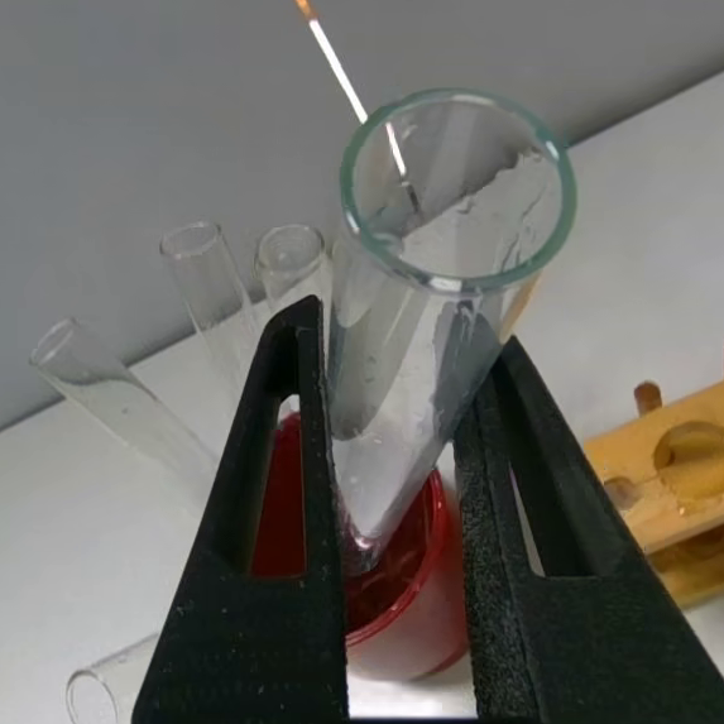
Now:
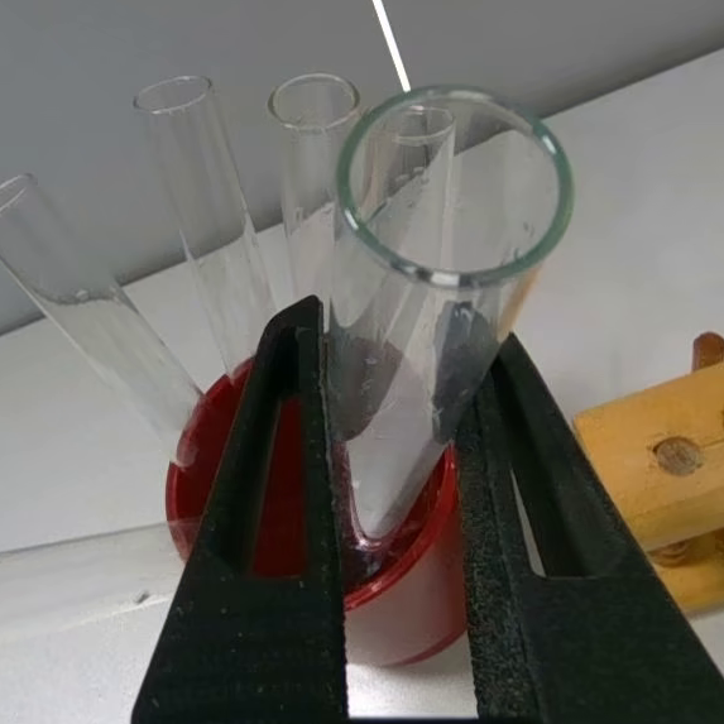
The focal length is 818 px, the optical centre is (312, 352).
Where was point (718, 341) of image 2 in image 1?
[653, 389]
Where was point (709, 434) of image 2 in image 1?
[643, 473]
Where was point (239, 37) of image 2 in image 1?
[233, 140]
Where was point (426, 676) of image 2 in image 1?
[443, 686]
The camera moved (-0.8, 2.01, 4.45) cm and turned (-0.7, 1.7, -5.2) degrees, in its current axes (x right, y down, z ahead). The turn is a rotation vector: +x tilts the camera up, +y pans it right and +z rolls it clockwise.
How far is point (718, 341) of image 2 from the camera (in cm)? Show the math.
Match in image 1: (653, 389)
Lens distortion: small
Without the rotation = (653, 389) rotated by (0.7, -1.7, 5.2) degrees = (620, 408)
Disparity in x = 620 - 718 = -98 px
Pixels from centre = 620 - 312 = 308 px
Depth = (focal length × move right - pixels from centre × move ahead) / disparity = (818 × (-0.8) - 308 × 4.45) / (-98) = (-654.4 - 1370.6) / (-98) = -2025 / (-98) = 20.7 cm
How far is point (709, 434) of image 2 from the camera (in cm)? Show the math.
Match in image 1: (643, 473)
Lens distortion: small
Without the rotation = (643, 473) rotated by (0.7, -1.7, 5.2) degrees = (603, 490)
Disparity in x = 603 - 709 = -106 px
Pixels from centre = 603 - 312 = 291 px
Depth = (focal length × move right - pixels from centre × move ahead) / disparity = (818 × (-0.8) - 291 × 4.45) / (-106) = (-654.4 - 1294.95) / (-106) = -1949.35 / (-106) = 18.4 cm
